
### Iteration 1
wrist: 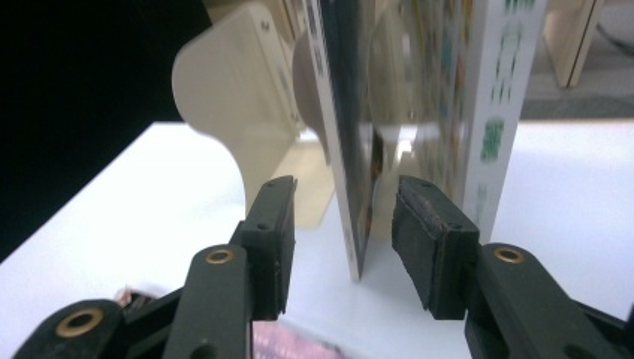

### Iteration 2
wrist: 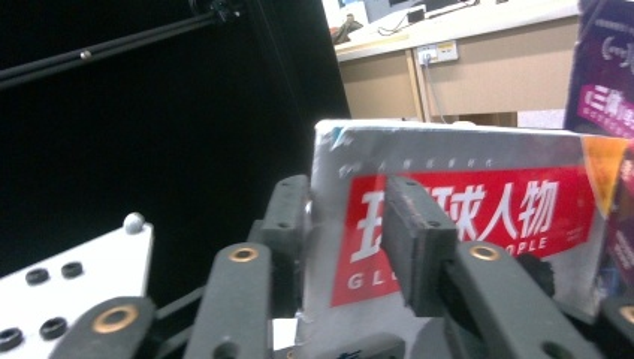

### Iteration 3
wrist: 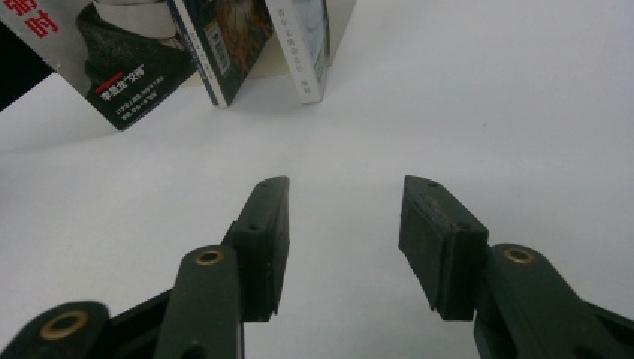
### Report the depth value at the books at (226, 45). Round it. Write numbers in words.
twenty-seven centimetres

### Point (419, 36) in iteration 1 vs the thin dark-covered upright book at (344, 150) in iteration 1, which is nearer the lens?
the thin dark-covered upright book at (344, 150) in iteration 1

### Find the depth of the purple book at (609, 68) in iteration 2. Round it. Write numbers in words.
twenty-one centimetres

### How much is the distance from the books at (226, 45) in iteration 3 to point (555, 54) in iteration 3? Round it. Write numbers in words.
twenty-four centimetres

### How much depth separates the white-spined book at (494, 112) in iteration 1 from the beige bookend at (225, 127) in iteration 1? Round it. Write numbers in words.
nineteen centimetres

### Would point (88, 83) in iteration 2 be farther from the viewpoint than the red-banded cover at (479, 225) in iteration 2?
yes

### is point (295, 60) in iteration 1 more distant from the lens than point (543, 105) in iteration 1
no

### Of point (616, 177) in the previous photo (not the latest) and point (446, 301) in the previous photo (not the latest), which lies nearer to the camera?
point (446, 301) in the previous photo (not the latest)

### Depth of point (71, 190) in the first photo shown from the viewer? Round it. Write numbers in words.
one hundred twenty-one centimetres

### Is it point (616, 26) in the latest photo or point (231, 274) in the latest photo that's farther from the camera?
point (616, 26) in the latest photo

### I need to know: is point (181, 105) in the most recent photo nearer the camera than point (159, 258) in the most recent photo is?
no

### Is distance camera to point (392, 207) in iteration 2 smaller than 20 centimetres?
yes

